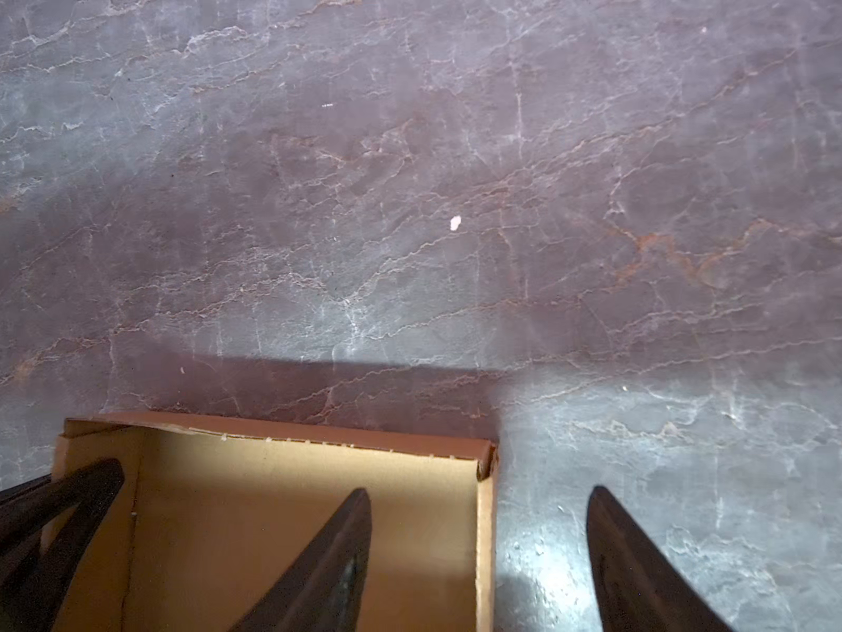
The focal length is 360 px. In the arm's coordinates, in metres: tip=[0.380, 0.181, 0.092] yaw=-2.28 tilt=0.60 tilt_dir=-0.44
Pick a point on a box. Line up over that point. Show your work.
Box: pixel (232, 490)
Spot straight below the gripper: (500, 436)
Gap right in the image ≈ -0.141 m
Gap up in the image ≈ -0.029 m
Image right, in the arm's axes = (cos(yaw), sin(yaw)) = (cos(-2.28), sin(-2.28)) = (-0.651, -0.759)
Image up, in the arm's axes = (-sin(yaw), cos(yaw)) = (0.759, -0.651)
Move = gap right × image right + gap up × image up = -0.141 × (-0.651, -0.759) + (-0.029) × (0.759, -0.651) = (0.070, 0.126) m
Target = tip + move = (0.380, 0.181) + (0.070, 0.126) = (0.450, 0.307) m
Length of the move = √(0.070² + 0.126²) = 0.144 m
Lined up before moving (within 0.02 m)? 0.144 ≥ 0.02, so no
